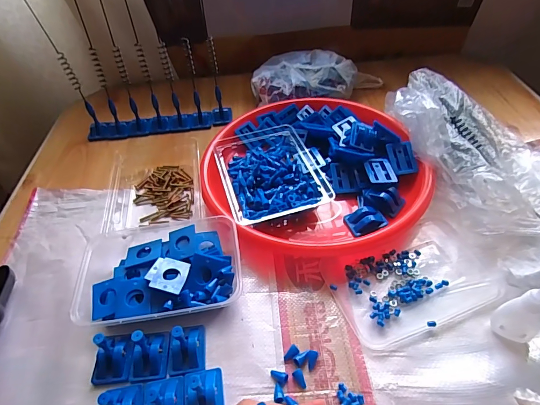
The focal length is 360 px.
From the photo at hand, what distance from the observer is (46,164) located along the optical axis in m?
0.566

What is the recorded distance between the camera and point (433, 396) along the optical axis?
304 mm

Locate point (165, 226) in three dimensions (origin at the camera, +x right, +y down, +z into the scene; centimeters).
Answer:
(-13.6, 3.2, 46.3)

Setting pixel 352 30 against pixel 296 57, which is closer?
pixel 296 57

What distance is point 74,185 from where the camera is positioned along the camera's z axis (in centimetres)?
52.7

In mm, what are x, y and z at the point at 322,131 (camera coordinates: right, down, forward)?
(77, -105, 529)

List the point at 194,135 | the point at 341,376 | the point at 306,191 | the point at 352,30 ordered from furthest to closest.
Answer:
the point at 352,30, the point at 194,135, the point at 306,191, the point at 341,376

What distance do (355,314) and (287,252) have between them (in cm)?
10.4

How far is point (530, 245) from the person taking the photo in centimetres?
39.5

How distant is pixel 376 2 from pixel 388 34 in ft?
0.245

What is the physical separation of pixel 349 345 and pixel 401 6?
2.155ft

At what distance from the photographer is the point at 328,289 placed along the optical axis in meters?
0.384

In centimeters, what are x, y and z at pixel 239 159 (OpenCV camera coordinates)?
(-4.5, -6.4, 52.3)

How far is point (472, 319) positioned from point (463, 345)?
0.032 meters

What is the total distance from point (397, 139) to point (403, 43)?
39.6cm

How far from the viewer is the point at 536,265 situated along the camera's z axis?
37.1 cm

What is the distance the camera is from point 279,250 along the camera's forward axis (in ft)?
1.386

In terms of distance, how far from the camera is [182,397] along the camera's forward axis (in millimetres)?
307

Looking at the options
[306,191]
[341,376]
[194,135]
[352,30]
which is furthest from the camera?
[352,30]

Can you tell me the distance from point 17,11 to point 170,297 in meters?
0.575

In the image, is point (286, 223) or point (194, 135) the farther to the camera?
point (194, 135)

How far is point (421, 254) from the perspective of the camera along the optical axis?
1.312 feet

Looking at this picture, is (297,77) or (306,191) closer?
(306,191)
